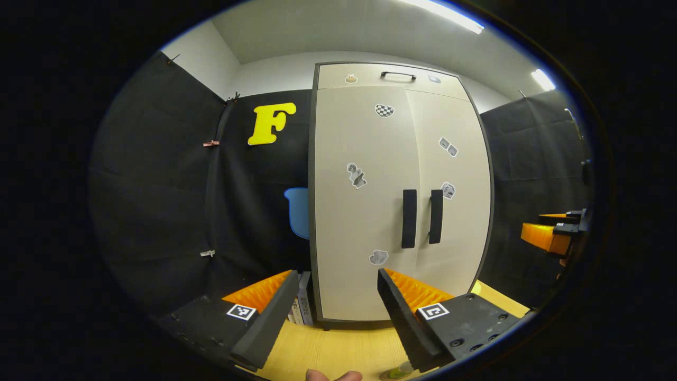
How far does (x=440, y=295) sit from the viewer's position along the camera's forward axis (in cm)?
8.1

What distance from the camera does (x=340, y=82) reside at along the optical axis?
45.8 cm

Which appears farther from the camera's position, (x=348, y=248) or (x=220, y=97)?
(x=220, y=97)

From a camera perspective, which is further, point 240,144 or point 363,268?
point 240,144

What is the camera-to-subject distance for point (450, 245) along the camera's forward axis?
0.39 meters

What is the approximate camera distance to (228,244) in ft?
2.68

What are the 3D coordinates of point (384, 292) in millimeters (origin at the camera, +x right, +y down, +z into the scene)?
(39, 94, 115)

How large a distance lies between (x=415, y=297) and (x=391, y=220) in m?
0.30

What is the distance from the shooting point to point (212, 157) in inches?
30.78

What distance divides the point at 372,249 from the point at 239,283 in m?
0.99

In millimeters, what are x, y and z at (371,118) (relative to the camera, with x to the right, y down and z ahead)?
(86, -221, 394)

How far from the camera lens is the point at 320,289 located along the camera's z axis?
411 mm

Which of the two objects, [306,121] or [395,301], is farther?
[306,121]

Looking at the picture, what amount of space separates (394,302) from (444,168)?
1.431 feet

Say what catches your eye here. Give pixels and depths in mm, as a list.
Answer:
- cabinet (364, 211): 398 mm

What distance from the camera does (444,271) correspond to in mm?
390

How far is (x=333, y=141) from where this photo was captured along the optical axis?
421mm

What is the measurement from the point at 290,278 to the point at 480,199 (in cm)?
54.5
